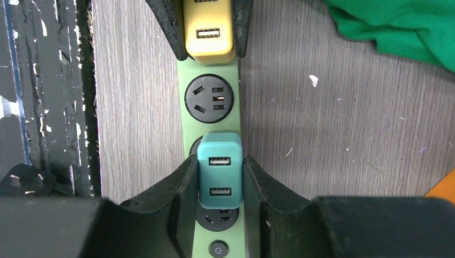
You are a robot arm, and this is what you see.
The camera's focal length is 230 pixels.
Suppose the yellow plug at column 207, row 15 and the power button at column 218, row 246 were shifted, keeping their distances from the camera, so it looked straight through both. Which would be in front, the power button at column 218, row 246 or the yellow plug at column 207, row 15?
Answer:
the yellow plug
Is it correct to say that the power button at column 218, row 246 sits farther from the camera than the yellow plug at column 207, row 15?
Answer:
yes
